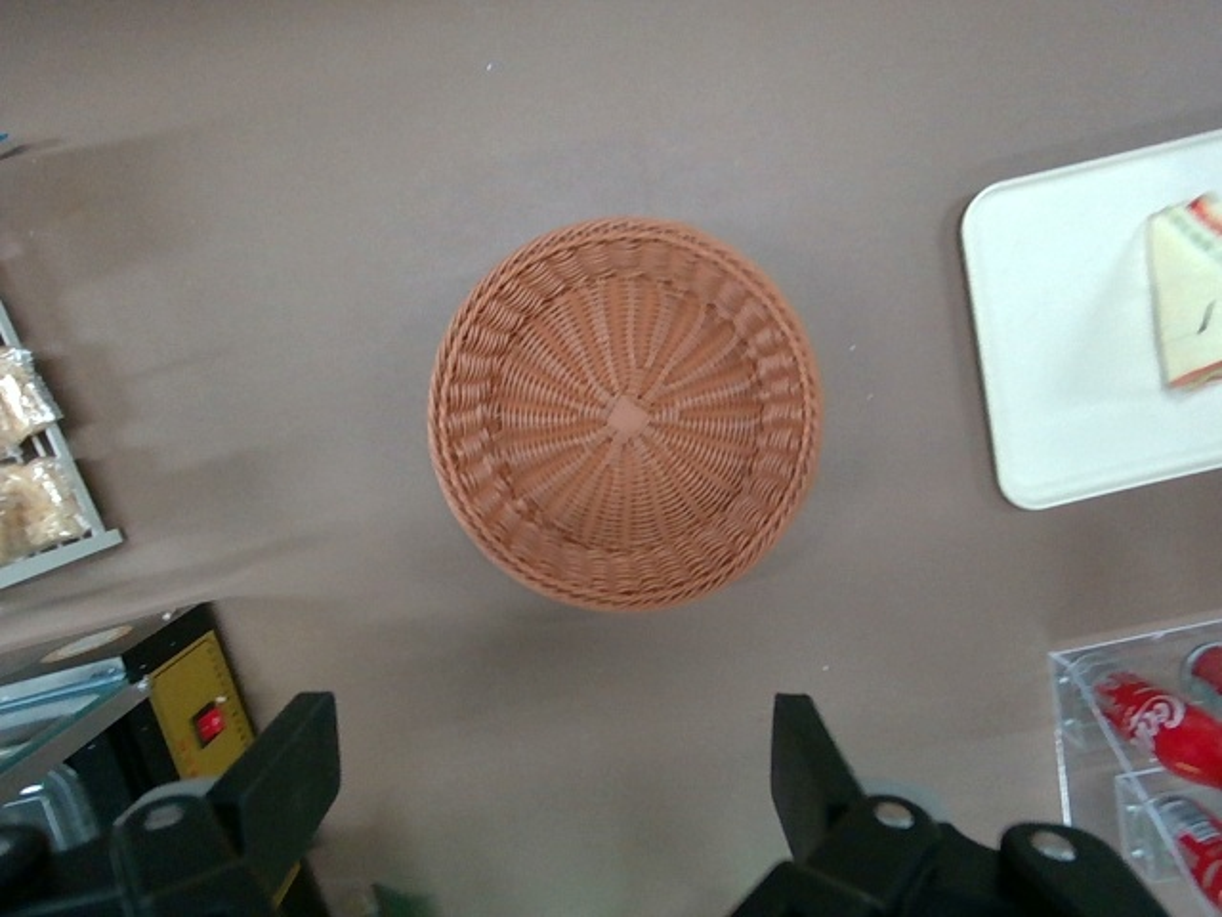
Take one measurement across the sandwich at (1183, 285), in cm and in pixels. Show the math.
Physical span ~ 14.3 cm
Endpoints: (1183, 205), (1183, 386)
Apparent span = 386 - 205 = 181 px
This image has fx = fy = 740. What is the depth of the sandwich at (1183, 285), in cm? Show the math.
Distance from the camera = focal length * physical span / apparent span = 740 * 14.3 / 181 = 58.5 cm
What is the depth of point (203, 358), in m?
0.598
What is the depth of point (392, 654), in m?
0.639
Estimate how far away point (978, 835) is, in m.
0.672
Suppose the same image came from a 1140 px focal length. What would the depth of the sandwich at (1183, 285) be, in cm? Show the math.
Distance from the camera = focal length * physical span / apparent span = 1140 * 14.3 / 181 = 90.1 cm
